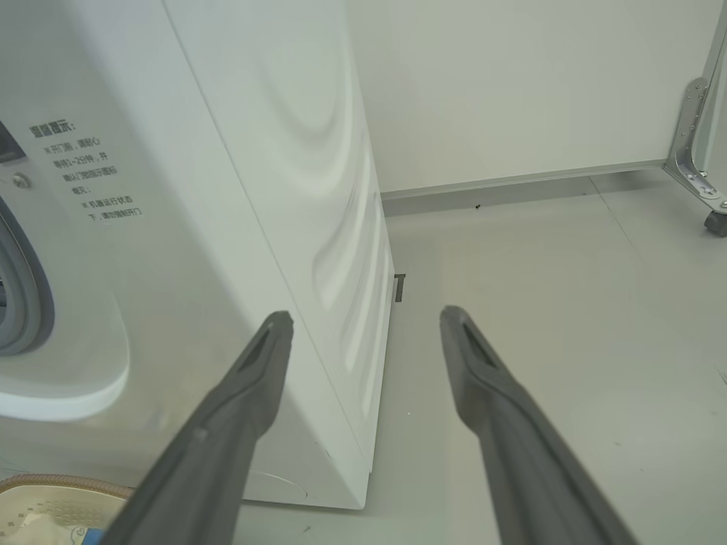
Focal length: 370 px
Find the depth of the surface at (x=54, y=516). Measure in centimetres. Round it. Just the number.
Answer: 43
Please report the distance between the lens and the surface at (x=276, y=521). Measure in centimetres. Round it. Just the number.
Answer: 45
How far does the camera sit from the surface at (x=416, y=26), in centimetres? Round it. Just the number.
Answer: 63
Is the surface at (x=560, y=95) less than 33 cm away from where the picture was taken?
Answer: no
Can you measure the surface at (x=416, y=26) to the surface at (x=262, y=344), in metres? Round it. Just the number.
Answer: 0.70
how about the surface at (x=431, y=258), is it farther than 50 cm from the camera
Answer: yes
